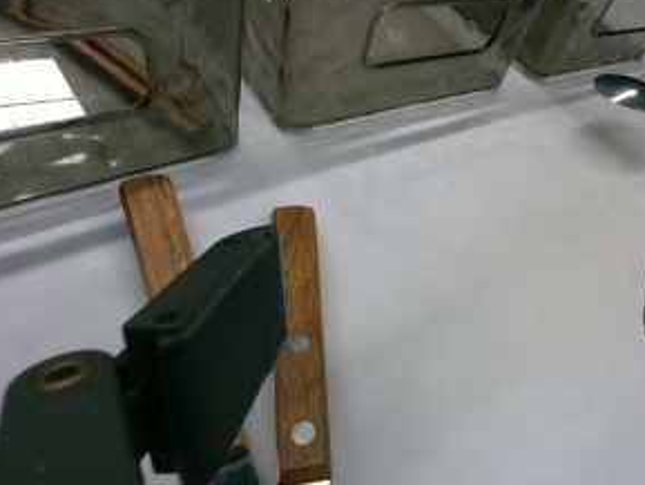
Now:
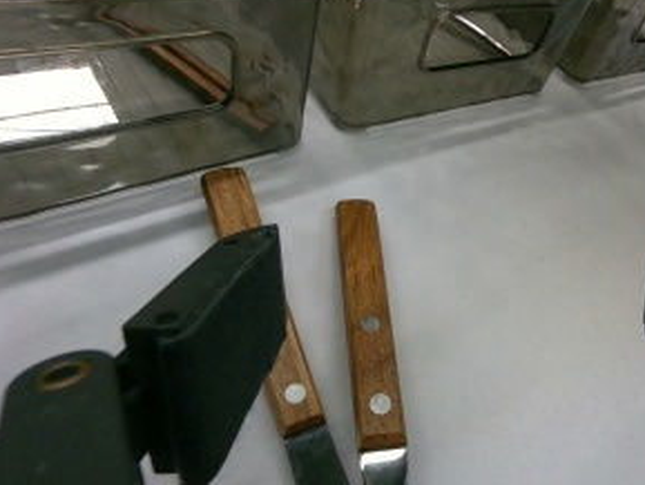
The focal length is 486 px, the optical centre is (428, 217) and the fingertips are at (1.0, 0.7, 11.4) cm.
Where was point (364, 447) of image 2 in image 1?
[283, 482]
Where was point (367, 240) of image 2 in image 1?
[301, 250]
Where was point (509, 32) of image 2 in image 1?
[467, 25]
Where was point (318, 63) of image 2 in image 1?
[255, 60]
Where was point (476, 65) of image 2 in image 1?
[427, 61]
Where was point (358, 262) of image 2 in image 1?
[290, 275]
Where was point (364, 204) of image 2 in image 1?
[303, 211]
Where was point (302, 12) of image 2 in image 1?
[226, 5]
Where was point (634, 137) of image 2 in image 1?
[597, 132]
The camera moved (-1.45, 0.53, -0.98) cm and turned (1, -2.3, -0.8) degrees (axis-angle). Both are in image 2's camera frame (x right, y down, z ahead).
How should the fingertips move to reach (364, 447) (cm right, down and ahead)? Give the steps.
Match in image 1: (283, 482)
Lens distortion: small
Corrected for the turn = (283, 482) rotated by (-1, 2.3, 0.8) degrees = (299, 488)
Parallax in x = 299 - 364 = -65 px
Pixels from centre = 299 - 428 = -129 px
Depth = (focal length × move right - pixels from centre × move ahead) / parallax = (486 × (-1.45) - (-129) × (-0.98)) / (-65) = (-704.7 - 126.42) / (-65) = -831.12 / (-65) = 12.8 cm
Right of the camera = (x - centre x) × depth / focal length = (364 - 428) × 12.8 / 486 = -1.7 cm
Down from the camera = (y - centre y) × depth / focal length = (447 - 217) × 12.8 / 486 = 6.1 cm
From the fingertips = (right, down, depth) - fingertips = (-1.7, 6.1, 12.8) - (1.0, 0.7, 11.4) = (-2.7, 5.4, 1.4) cm
Would the fingertips close on that exact spot? no
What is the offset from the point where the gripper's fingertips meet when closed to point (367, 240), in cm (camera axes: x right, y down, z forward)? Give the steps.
Match in image 1: (301, 250)
Lens distortion: small
Corrected for the turn = (301, 250) rotated by (-1, 2.3, 0.8) degrees = (321, 257)
Parallax in x = 321 - 367 = -46 px
Pixels from centre = 321 - 428 = -107 px
Depth = (focal length × move right - pixels from centre × move ahead) / parallax = (486 × (-1.45) - (-107) × (-0.98)) / (-46) = (-704.7 - 104.86) / (-46) = -809.56 / (-46) = 17.6 cm
Right of the camera = (x - centre x) × depth / focal length = (367 - 428) × 17.6 / 486 = -2.2 cm
Down from the camera = (y - centre y) × depth / focal length = (240 - 217) × 17.6 / 486 = 0.8 cm
From the fingertips = (right, down, depth) - fingertips = (-2.2, 0.8, 17.6) - (1.0, 0.7, 11.4) = (-3.2, 0.1, 6.2) cm
Would the fingertips close on that exact spot? no
